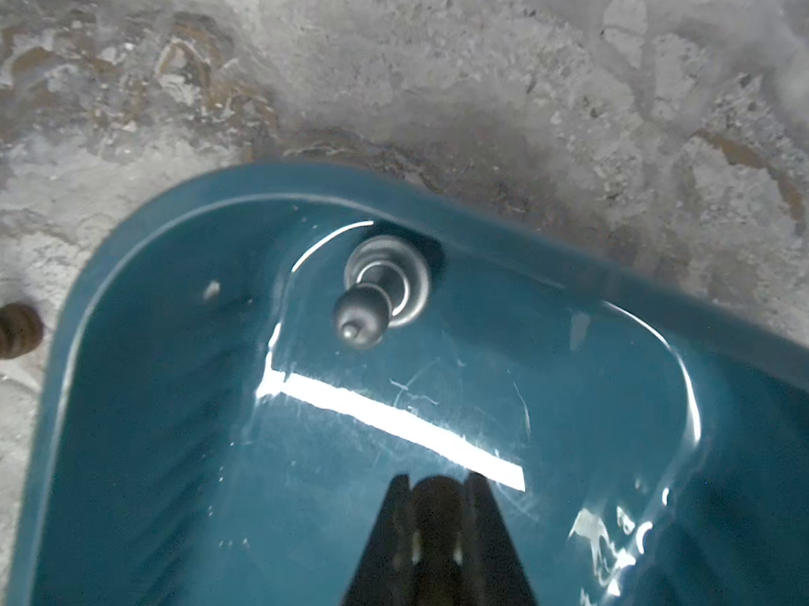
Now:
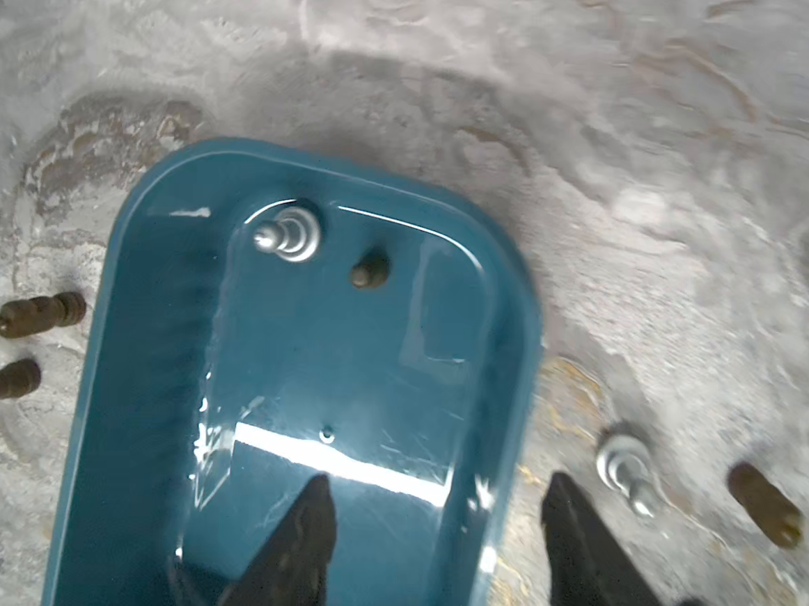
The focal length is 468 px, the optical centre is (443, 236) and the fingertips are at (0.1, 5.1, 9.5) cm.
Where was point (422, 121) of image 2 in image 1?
[631, 112]
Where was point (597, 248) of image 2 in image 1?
out of view
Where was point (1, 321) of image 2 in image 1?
out of view
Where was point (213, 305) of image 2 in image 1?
[246, 370]
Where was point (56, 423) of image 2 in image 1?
[7, 478]
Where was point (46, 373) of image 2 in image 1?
out of view
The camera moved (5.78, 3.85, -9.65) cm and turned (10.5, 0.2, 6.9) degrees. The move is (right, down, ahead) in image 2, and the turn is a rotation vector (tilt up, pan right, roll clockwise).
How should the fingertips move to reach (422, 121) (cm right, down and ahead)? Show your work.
Match in image 1: (631, 112)
Lens distortion: small
Without the rotation = (631, 112) rotated by (-10.5, -0.2, -6.9) degrees = (612, 180)
Parallax in x = 612 - 422 = 190 px
Pixels from centre = 612 - 443 = 169 px
Depth = (focal length × move right - pixels from centre × move ahead) / parallax = (468 × 5.78 - 169 × (-9.65)) / 190 = (2705.04 - (-1630.85)) / 190 = 4335.89 / 190 = 22.8 cm
Right of the camera ≈ -1.0 cm
Down from the camera ≈ -5.2 cm
Offset = (right, down, depth) - fingertips = (-1.0, -5.2, 22.8) - (0.1, 5.1, 9.5) = (-1.1, -10.3, 13.3) cm
Would closing now pinch that exact spot? no
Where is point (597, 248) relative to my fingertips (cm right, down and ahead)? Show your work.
Match in image 1: out of view, so can't triangulate
Depth by eye ≈ 22.3 cm
Right of the camera = (x - centre x) × depth / focal length = (597 - 443) × 22.3 / 468 = 7.3 cm
Down from the camera = (y - centre y) × depth / focal length = (248 - 236) × 22.3 / 468 = 0.6 cm
Offset = (right, down, depth) - fingertips = (7.3, 0.6, 22.3) - (0.1, 5.1, 9.5) = (7.2, -4.5, 12.8) cm
Would closing now pinch that exact spot? no
